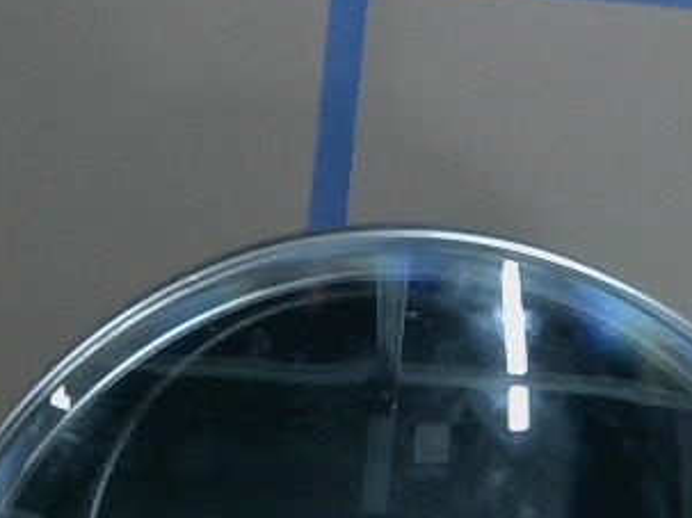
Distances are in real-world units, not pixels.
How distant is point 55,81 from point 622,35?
151mm

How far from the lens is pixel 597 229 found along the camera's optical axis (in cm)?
28.0

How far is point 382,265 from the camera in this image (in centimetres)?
23.6

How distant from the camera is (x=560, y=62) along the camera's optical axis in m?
0.281

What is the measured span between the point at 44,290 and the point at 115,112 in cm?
5.0

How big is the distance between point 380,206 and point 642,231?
70 millimetres

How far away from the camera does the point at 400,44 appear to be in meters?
0.281

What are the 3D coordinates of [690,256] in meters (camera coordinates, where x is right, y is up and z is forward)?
(0.091, 0.001, 0.280)

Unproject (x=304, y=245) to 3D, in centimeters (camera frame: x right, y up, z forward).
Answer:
(-0.9, 0.3, 23.2)

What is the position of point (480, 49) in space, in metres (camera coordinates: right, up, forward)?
(0.036, 0.056, 0.281)

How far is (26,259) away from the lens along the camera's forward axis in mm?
277

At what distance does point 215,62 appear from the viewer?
0.279m

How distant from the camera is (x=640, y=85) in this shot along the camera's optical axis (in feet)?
0.922

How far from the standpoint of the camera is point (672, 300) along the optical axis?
0.280m

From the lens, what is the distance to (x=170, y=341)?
9.29 inches
